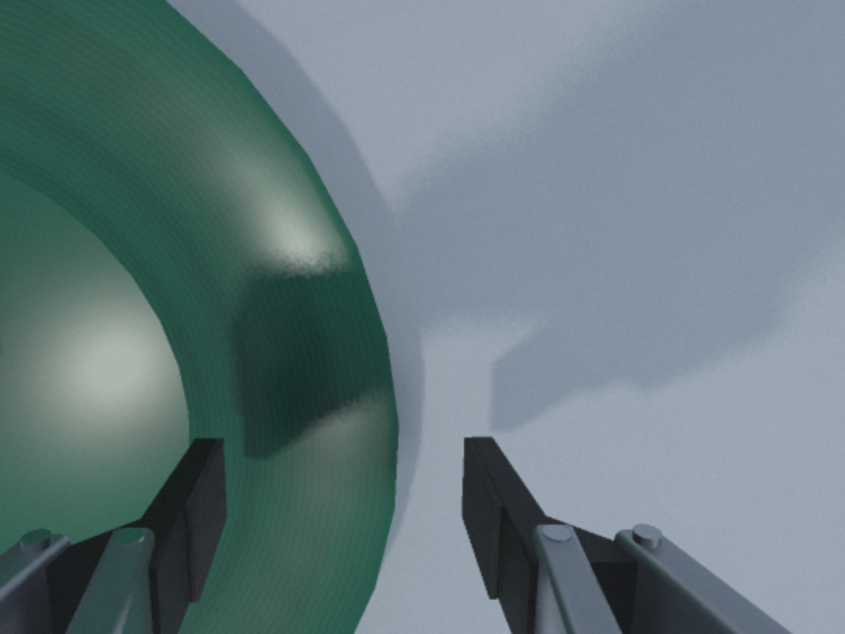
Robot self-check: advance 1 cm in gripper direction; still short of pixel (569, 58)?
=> Yes
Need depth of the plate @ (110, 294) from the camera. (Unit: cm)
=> 16.3 cm
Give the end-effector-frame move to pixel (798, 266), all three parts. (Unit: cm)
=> Right by 12.2 cm, up by 4.6 cm, forward by 2.7 cm
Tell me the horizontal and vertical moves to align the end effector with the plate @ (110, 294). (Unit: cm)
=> Left by 6.1 cm, up by 4.0 cm
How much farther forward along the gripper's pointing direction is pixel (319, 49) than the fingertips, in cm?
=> 2.7 cm
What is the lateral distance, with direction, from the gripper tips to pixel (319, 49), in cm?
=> Left by 0.6 cm
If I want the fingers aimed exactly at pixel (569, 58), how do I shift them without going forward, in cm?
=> Right by 5.6 cm, up by 9.9 cm
